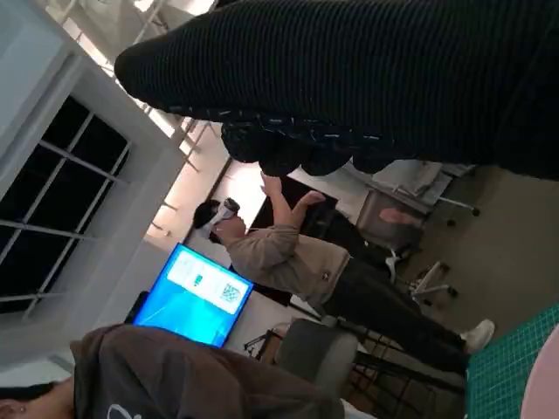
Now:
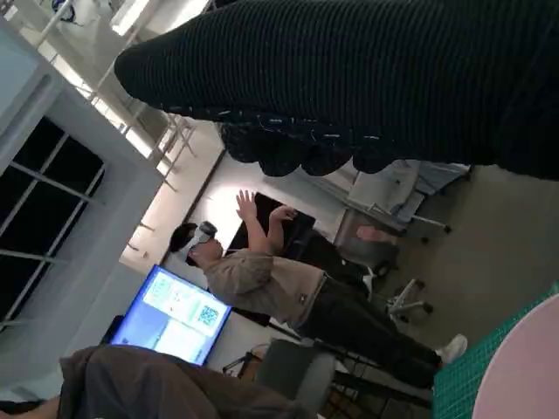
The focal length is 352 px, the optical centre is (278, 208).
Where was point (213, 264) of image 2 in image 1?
[236, 241]
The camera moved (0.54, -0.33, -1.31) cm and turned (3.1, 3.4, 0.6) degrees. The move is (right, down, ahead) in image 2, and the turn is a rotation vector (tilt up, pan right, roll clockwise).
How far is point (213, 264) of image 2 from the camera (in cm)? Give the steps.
Match in image 1: (236, 241)
Lens distortion: small
With the camera's turn undone = (236, 241) rotated by (-3.1, -3.4, -0.6) degrees = (215, 261)
Disparity in y = 261 − 264 = -3 px, too small to triangulate
Depth ≈ 142.6 cm
